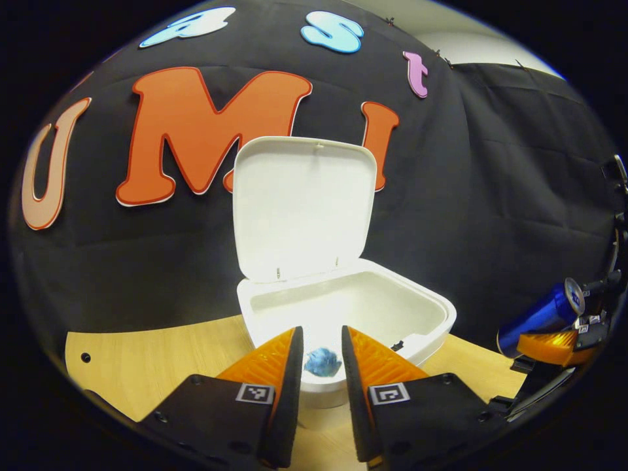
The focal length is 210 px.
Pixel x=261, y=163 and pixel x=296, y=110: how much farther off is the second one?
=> I'd say 144 mm.
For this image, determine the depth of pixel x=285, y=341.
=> That's 116 mm.
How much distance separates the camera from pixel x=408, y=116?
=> I'd estimate 531 mm.
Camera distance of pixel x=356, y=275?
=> Somewhere near 317 mm.
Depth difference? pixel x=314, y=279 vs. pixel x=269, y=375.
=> 225 mm, approximately.
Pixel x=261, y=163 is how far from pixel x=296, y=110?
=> The distance is about 250 mm.
